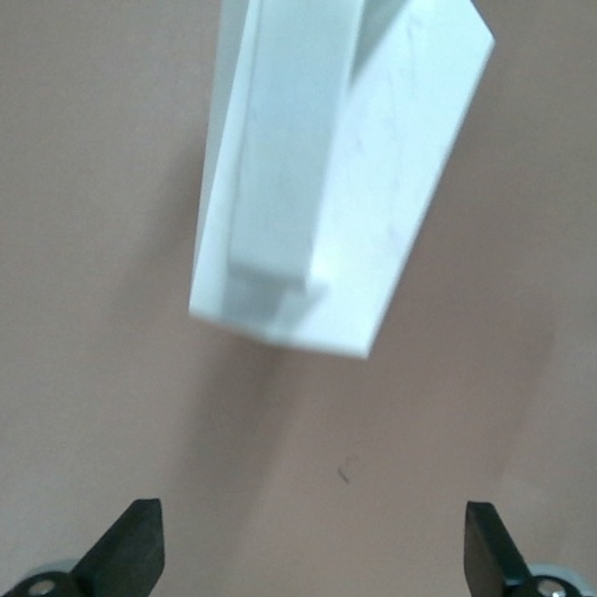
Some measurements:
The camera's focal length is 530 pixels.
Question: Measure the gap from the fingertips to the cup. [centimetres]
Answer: About 13.3 centimeters straight-line.

